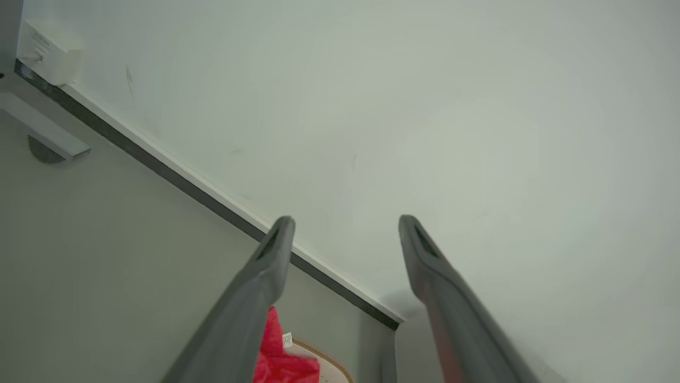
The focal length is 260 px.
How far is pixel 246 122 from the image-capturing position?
0.566 m

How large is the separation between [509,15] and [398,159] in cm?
31.7

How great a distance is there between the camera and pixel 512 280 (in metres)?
0.743

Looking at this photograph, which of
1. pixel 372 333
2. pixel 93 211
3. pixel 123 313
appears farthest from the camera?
pixel 372 333

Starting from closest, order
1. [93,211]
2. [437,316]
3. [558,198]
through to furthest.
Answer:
[437,316] → [93,211] → [558,198]

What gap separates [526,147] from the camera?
0.543 meters

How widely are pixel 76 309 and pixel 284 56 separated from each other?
55.7cm

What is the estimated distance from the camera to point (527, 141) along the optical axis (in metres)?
0.536

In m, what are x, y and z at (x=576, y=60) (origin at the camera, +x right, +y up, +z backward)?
(0.433, 0.262, -0.449)

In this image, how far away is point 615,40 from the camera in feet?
1.394

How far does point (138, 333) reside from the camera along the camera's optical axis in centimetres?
42.9

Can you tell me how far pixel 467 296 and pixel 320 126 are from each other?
530mm

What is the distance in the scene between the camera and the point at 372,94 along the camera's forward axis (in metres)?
0.515

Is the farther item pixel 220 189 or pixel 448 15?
pixel 220 189

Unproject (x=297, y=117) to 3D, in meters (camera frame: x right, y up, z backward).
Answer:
(-0.090, 0.183, -0.552)

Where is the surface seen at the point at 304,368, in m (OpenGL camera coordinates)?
(-0.064, -0.298, -0.463)

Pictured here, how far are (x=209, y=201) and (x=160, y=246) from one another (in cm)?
16.8

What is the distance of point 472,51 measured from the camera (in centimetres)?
46.0

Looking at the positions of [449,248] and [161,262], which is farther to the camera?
[449,248]

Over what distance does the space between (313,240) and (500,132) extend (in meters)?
0.518

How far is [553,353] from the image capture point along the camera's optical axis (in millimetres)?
917

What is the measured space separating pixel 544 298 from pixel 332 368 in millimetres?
700

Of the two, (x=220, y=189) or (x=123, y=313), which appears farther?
(x=220, y=189)
